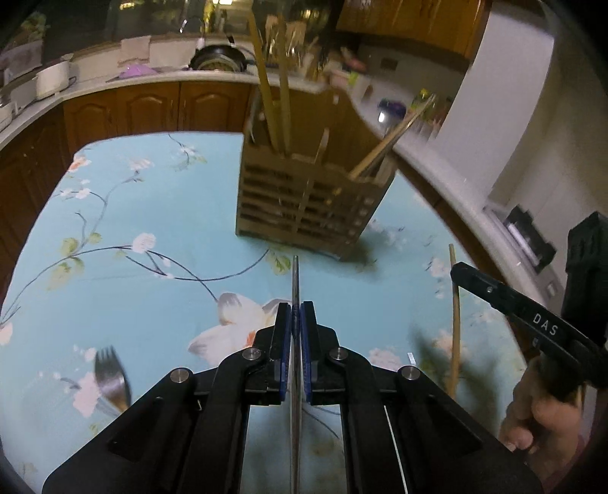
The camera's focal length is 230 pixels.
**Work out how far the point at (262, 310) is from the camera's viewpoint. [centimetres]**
22.0

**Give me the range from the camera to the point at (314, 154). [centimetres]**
25.5

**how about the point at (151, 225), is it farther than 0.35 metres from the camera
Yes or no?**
no

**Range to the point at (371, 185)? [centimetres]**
21.1

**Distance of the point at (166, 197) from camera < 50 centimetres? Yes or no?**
yes

